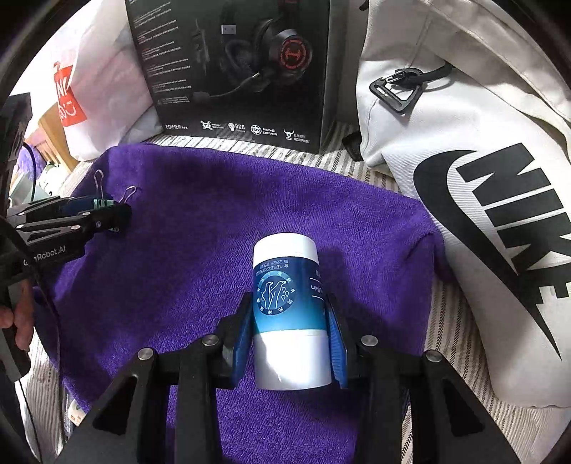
<question>Can you tell how far pixel <273, 154> is from the camera (cm)? Leave out the unit.</question>
<answer>20.3</answer>
<question>Out of pixel <349, 126> and pixel <208, 159>, which is closer in?</question>
<answer>pixel <208, 159></answer>
<question>Tell me the distance from the camera to pixel <355, 417>. Measure in cm. Leave out the unit.</question>
<answer>9.0</answer>
<question>Which has more distance from the camera: pixel <412, 151> or pixel <372, 417>?</question>
<answer>pixel <412, 151></answer>
<question>Would you say pixel <310, 57> sits under 5.2 centimeters away from the camera? Answer yes or no.</question>
<answer>no</answer>
